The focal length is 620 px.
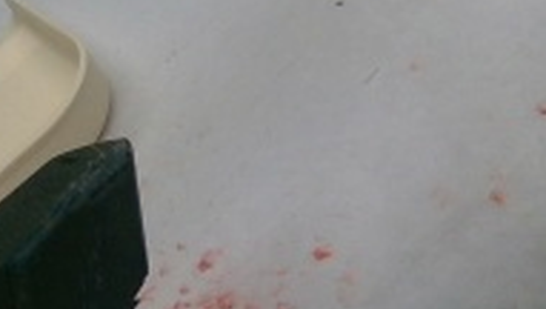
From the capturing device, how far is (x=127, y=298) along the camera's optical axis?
0.333ft

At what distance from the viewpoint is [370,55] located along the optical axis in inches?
7.55

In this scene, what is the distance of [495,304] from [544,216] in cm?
2.5

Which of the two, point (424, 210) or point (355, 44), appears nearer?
point (424, 210)

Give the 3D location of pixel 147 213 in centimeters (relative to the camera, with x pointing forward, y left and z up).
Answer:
(18.4, 3.6, -1.7)

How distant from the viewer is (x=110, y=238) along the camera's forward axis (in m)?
0.096

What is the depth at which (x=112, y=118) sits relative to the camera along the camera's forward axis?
21.7 cm

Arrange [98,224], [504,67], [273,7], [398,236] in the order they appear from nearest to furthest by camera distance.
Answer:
[98,224], [398,236], [504,67], [273,7]

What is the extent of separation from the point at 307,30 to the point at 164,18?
6.3cm

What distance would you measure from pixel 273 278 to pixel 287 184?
0.029 metres

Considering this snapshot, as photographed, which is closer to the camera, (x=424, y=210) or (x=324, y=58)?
(x=424, y=210)

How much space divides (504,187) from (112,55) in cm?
15.5

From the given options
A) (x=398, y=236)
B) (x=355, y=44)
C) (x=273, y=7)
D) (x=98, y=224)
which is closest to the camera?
(x=98, y=224)

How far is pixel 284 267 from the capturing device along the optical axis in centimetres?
15.5

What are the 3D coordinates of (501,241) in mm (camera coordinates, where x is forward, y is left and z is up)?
(138, -53, -20)

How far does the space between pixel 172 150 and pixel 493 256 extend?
10.4 centimetres

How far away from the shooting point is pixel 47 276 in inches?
3.07

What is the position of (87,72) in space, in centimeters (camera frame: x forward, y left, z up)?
(20.5, 5.8, 2.5)

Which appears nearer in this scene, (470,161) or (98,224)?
(98,224)

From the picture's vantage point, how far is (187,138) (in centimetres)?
19.8

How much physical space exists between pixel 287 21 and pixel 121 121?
65mm

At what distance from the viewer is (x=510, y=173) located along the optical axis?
148mm

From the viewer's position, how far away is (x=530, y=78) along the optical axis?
0.539ft
